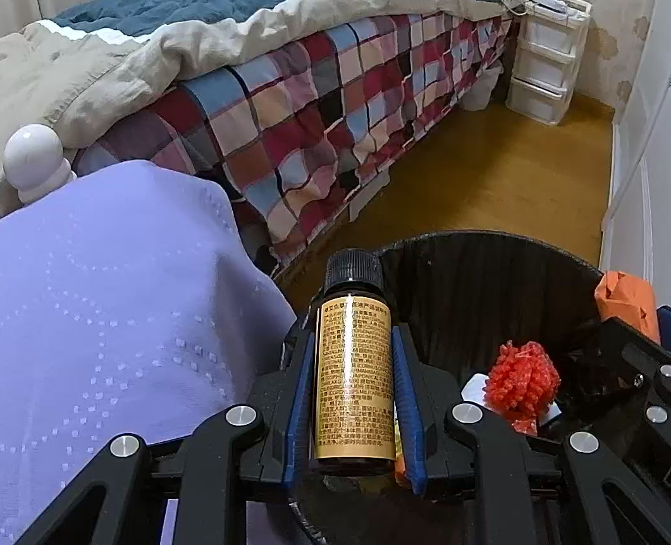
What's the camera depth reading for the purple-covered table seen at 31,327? 16.2 cm
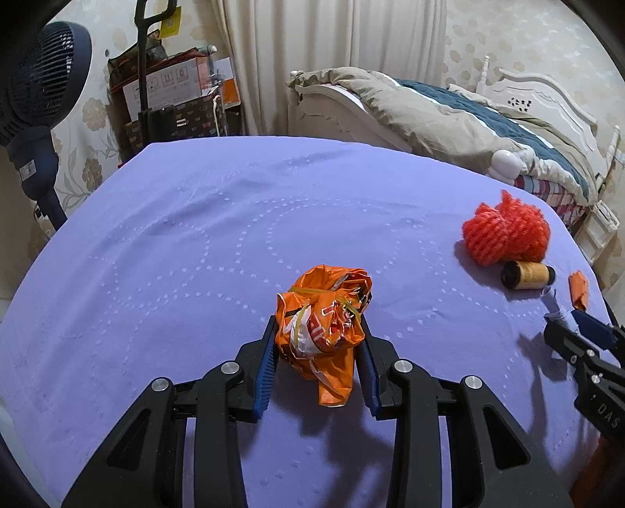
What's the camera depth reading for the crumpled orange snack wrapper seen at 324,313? 8.9 cm
